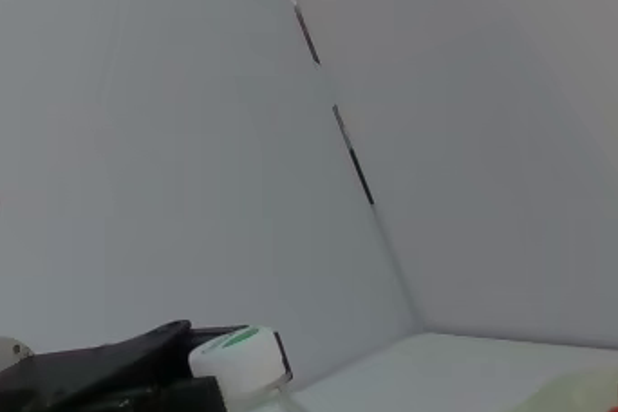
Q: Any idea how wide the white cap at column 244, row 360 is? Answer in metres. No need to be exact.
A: The breadth of the white cap at column 244, row 360 is about 0.03 m.
